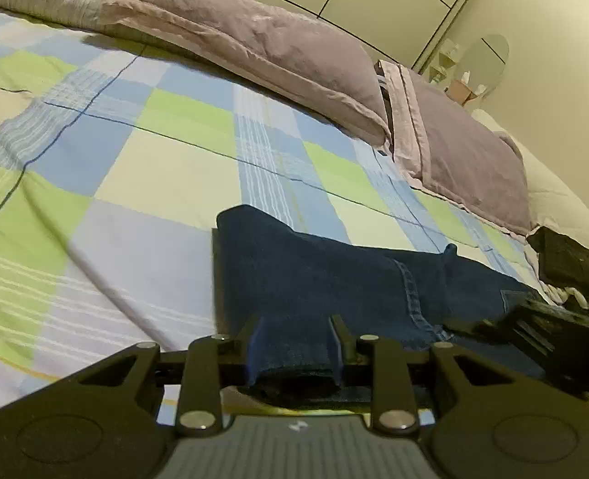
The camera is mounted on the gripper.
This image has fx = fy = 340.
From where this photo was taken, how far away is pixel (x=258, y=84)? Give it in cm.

About 69.6 centimeters.

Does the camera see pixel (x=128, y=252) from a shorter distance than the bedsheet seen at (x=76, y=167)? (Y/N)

Y

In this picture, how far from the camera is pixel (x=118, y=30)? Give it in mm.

543 millimeters or so.

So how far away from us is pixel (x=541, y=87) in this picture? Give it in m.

Around 1.327 meters.

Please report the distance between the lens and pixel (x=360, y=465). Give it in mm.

The depth is 46 millimeters.

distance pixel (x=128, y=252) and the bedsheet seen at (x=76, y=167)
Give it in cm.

It's about 11.7 centimeters.

